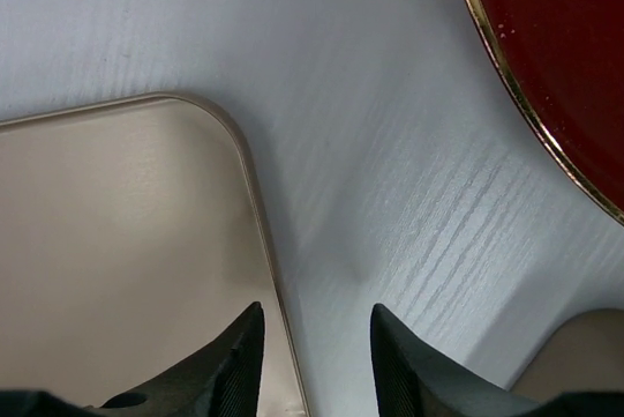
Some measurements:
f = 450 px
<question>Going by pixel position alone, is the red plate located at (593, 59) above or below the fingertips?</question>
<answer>In the picture, the red plate located at (593, 59) is above the fingertips.</answer>
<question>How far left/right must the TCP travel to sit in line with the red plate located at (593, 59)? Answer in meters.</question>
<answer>That's 0.080m to the right.</answer>
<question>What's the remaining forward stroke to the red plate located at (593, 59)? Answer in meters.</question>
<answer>0.045m ahead.</answer>
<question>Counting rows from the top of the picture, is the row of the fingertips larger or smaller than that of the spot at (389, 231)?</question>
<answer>The row number is larger for the fingertips.</answer>
